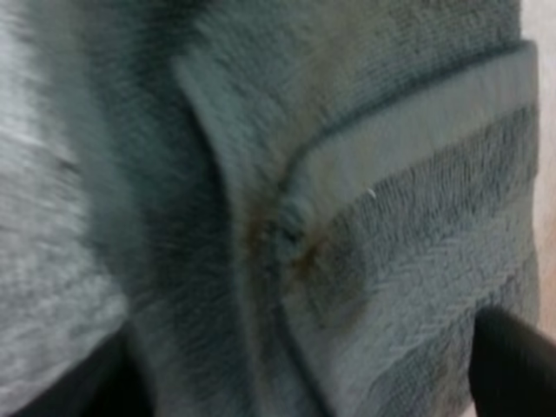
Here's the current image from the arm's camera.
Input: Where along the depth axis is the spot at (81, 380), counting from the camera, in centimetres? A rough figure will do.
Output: 8 cm
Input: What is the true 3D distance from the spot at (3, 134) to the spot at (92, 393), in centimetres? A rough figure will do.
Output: 4 cm
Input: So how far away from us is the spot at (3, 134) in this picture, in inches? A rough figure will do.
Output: 3 in
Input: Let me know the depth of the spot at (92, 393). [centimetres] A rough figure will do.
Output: 7 cm
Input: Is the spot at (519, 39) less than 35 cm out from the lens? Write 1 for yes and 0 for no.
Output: 1
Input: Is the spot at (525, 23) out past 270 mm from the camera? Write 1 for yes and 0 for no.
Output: 0
